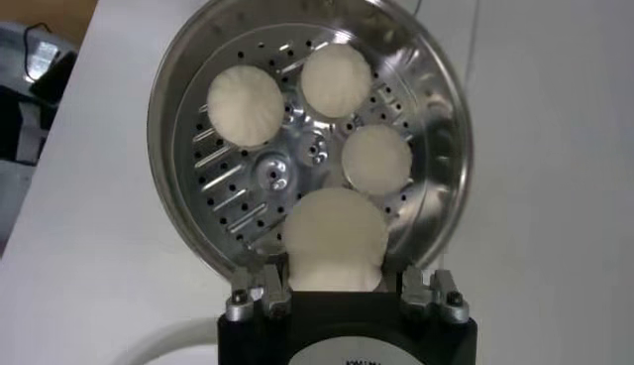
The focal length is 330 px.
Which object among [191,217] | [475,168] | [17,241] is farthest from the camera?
[475,168]

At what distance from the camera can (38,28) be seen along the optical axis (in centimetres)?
92.1

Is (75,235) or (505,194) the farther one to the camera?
(505,194)

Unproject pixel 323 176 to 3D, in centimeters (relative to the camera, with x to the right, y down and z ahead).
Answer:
(0.3, -0.9, 35.3)

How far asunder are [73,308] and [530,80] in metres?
0.826

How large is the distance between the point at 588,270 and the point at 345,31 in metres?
0.636

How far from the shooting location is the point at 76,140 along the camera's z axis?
42.9 centimetres

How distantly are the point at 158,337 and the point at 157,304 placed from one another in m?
0.042

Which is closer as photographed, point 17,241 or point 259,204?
point 259,204

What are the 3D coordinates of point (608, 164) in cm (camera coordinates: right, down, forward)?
(58.1, -4.0, 64.9)

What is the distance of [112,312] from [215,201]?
242 millimetres

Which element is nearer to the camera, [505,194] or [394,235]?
[394,235]

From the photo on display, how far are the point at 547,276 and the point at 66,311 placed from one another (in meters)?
0.753

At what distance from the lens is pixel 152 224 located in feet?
1.440

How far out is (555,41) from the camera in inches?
25.20

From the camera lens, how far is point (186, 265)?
1.455 ft

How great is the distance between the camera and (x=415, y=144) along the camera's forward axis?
14.43 inches

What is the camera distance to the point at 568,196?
61.6 centimetres

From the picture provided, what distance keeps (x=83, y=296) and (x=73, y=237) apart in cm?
7.6

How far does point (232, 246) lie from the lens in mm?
314

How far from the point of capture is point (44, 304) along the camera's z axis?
0.398m

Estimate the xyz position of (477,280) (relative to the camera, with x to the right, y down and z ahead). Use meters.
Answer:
(0.268, 0.164, 0.550)

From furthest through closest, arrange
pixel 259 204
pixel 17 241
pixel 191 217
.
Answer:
pixel 17 241, pixel 259 204, pixel 191 217
